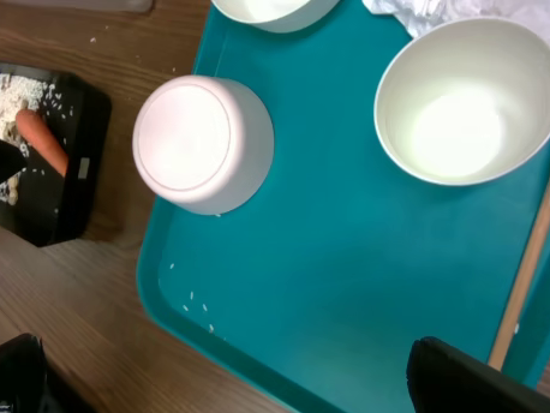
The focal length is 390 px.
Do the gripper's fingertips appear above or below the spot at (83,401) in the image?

The gripper's fingertips appear above the spot at (83,401) in the image.

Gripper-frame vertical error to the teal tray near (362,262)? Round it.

The up/down offset of the teal tray near (362,262) from the tool axis, in the end effector's frame, is 8 centimetres down.

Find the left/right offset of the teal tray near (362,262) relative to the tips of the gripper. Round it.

I need to move sideways to line up with the teal tray, and the move is 10 centimetres right.

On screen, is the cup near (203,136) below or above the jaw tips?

The cup near (203,136) appears above the jaw tips in the picture.

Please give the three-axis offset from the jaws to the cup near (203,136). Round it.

In the end effector's own frame, reaching the cup near (203,136) takes a move of 2 centimetres left, 0 centimetres up and 21 centimetres forward.

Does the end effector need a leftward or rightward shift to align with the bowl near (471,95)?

To grasp the bowl near (471,95), the jaws have to slide right.

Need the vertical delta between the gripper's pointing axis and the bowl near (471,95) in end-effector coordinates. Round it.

In the end effector frame, the vertical misalignment between the approach axis and the bowl near (471,95) is 4 centimetres up.

